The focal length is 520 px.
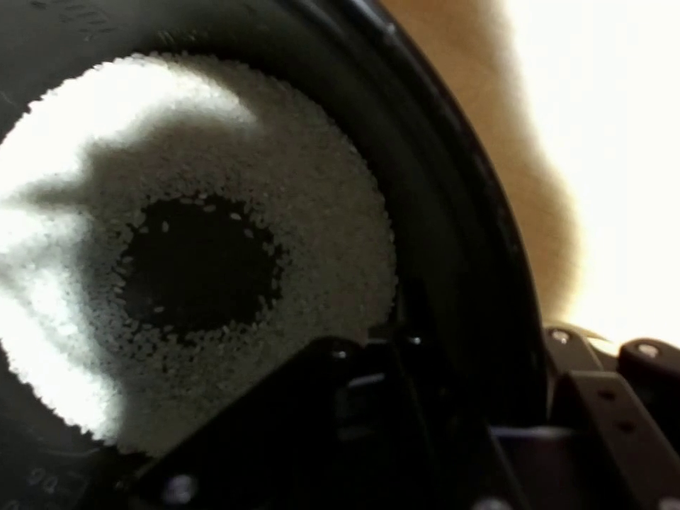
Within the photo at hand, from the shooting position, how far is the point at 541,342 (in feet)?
0.407

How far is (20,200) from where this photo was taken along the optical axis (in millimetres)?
209

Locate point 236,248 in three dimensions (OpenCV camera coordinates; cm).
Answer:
(-4.3, -0.3, 22.2)

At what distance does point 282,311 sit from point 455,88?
0.419 feet

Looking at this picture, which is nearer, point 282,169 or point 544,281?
point 282,169

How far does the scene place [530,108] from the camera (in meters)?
0.240

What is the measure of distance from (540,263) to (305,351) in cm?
17.4

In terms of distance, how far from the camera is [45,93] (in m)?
0.200

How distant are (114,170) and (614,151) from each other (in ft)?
0.733

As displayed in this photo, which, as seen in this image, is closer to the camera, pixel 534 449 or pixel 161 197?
pixel 534 449

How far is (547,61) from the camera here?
23.5cm

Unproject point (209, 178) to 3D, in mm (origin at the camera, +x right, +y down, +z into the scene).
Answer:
(-53, -31, 214)

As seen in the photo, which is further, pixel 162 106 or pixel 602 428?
pixel 162 106

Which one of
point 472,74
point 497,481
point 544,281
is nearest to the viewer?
point 497,481

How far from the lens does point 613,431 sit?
0.283 ft

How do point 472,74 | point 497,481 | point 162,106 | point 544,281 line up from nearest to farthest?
1. point 497,481
2. point 162,106
3. point 472,74
4. point 544,281

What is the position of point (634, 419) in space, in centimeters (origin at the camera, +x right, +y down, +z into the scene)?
(5.1, 2.9, 8.9)

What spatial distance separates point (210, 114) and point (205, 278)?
6.8 centimetres

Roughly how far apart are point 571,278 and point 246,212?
0.163m

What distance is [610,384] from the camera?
99mm

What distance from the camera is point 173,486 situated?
8.2 centimetres

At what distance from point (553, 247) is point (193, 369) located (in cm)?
18.0

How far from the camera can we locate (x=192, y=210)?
0.709 feet
